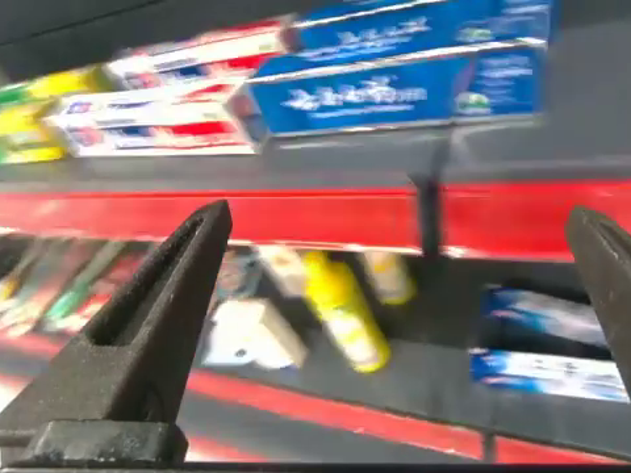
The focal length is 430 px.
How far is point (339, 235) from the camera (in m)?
0.274
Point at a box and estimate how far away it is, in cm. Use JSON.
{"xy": [187, 118], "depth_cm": 30.7}
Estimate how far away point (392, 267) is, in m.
0.666
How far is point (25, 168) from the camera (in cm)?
42.3
